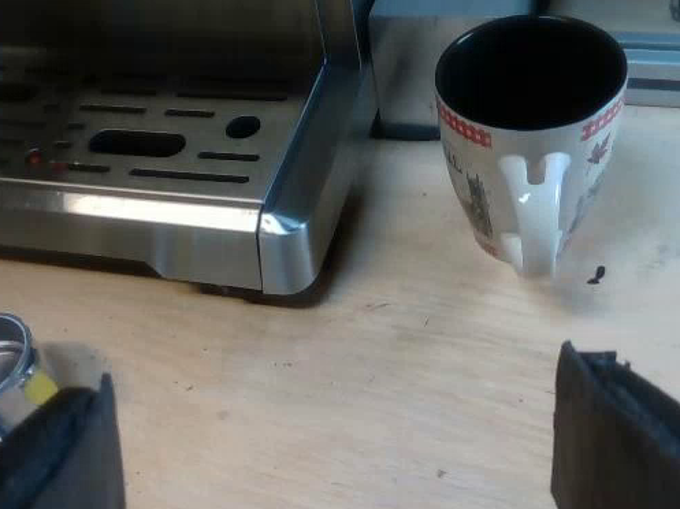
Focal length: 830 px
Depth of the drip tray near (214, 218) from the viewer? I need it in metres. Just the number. 0.400
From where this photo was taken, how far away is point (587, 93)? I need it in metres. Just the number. 0.395
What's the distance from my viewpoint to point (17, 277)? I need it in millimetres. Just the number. 470
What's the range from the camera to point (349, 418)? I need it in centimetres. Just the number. 37.8
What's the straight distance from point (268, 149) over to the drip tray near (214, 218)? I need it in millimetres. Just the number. 50
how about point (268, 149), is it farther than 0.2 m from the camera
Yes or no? yes
